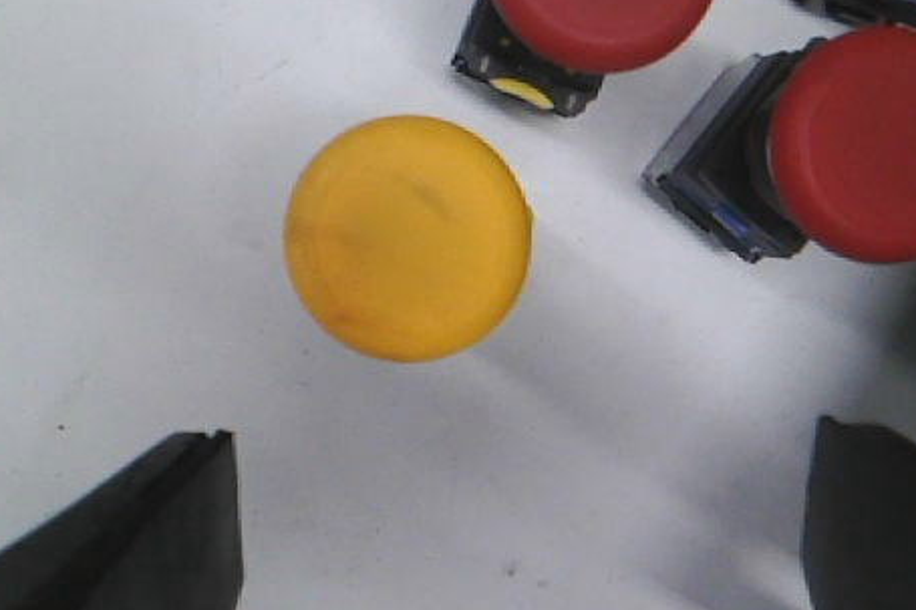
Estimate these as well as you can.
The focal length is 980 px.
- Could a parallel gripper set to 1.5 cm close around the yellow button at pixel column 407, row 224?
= no
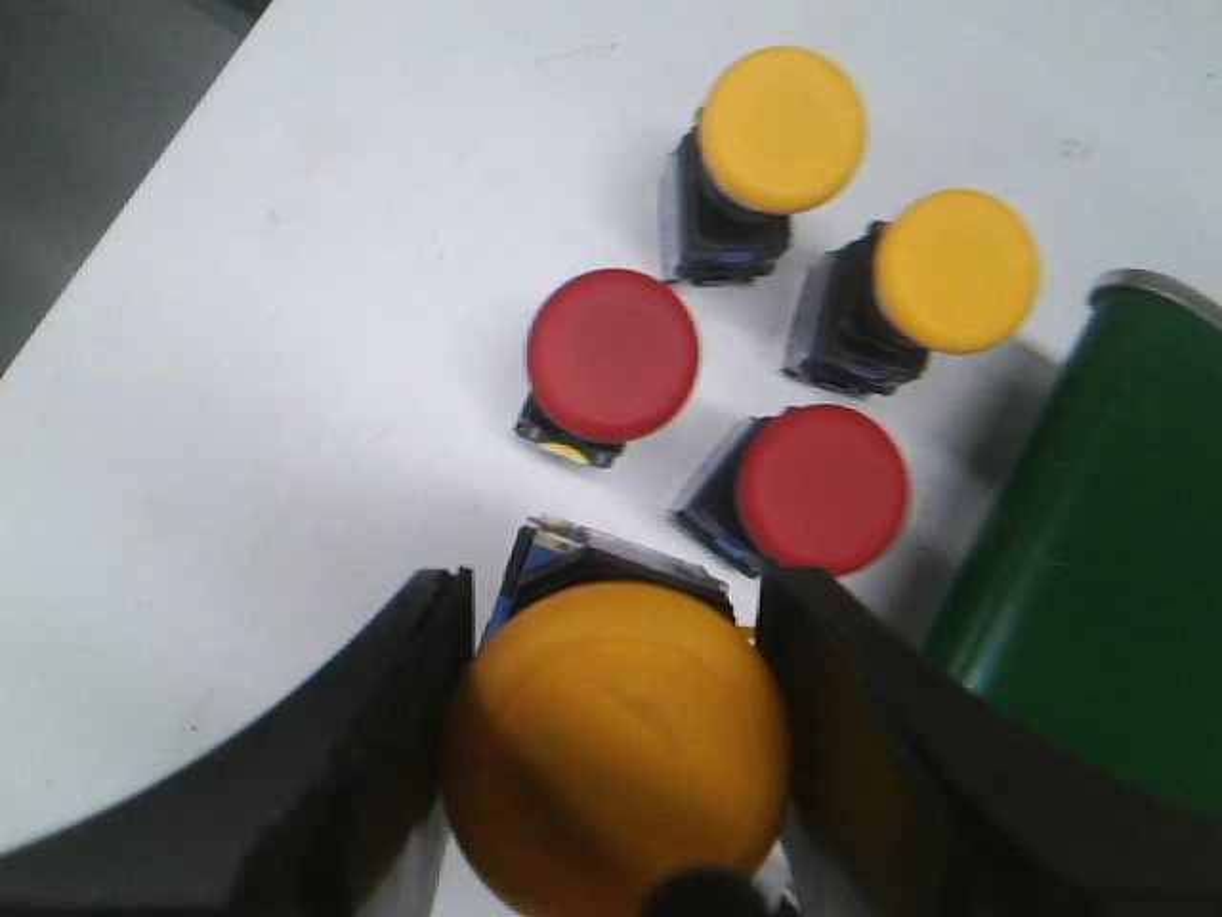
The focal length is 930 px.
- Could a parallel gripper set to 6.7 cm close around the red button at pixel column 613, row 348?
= yes
